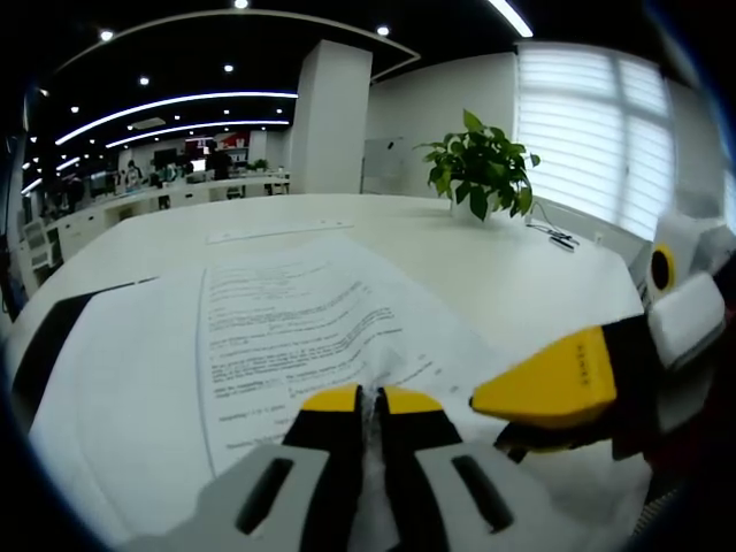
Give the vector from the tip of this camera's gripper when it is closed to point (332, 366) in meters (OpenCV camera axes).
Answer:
(-0.025, -0.006, 0.017)

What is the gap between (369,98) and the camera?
3.446 metres

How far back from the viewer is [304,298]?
0.648 ft

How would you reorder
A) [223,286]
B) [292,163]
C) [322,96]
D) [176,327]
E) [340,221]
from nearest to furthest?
[176,327], [223,286], [340,221], [322,96], [292,163]

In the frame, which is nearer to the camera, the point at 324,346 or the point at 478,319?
the point at 324,346

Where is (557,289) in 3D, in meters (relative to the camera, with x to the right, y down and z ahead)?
(0.288, 0.021, 0.291)

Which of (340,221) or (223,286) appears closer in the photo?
(223,286)

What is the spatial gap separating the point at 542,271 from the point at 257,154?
23.861 feet

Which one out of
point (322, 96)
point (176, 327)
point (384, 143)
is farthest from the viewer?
point (384, 143)

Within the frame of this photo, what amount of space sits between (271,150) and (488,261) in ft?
23.766

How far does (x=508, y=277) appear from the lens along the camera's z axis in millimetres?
313

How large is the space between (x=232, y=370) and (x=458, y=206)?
71.1 centimetres

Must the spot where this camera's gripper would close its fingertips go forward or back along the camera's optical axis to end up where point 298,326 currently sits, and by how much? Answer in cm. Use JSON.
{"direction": "forward", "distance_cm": 4.8}

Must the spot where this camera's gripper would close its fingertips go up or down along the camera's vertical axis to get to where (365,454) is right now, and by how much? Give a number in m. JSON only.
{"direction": "down", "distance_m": 0.020}

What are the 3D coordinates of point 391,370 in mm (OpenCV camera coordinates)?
(12, 55, 132)

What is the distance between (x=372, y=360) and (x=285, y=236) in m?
0.314

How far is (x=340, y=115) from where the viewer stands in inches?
93.33

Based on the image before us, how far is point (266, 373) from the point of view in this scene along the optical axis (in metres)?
0.120

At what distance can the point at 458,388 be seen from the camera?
11.8 centimetres

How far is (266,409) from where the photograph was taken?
0.321ft

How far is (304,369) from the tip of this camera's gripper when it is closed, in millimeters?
43

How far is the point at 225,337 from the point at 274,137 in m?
7.382

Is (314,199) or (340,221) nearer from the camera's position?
(340,221)

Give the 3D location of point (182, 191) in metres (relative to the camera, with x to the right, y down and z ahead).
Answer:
(-1.660, -0.740, 1.559)

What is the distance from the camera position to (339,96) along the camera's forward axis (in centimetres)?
224.2

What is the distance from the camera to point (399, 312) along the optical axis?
0.616ft

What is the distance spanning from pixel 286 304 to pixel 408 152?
324.3cm
